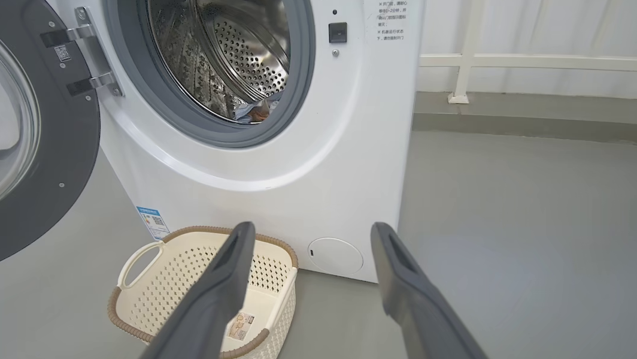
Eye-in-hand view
| estimated depth of the spot at pixel (560, 221) (centimeters) | 69 |
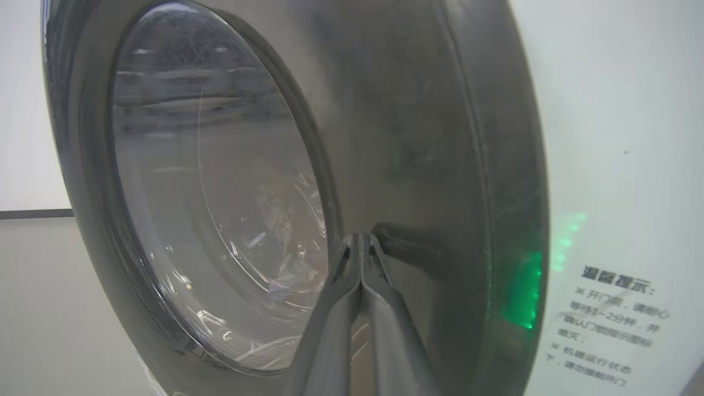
| estimated depth of the spot at pixel (77, 292) (centimeters) | 72 |
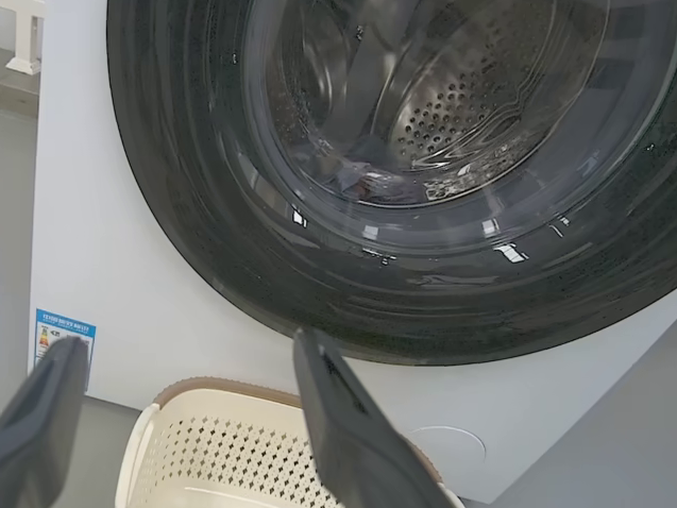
| estimated depth of the spot at pixel (551, 158) (centimeters) | 46 |
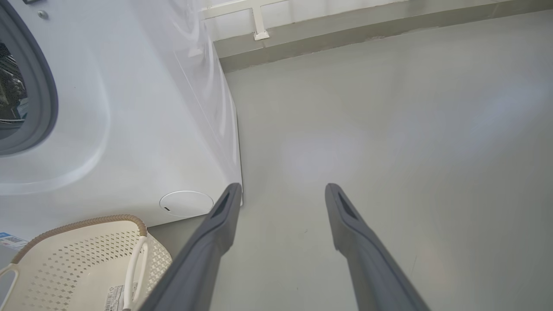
| estimated depth of the spot at pixel (308, 258) (centimeters) | 40 |
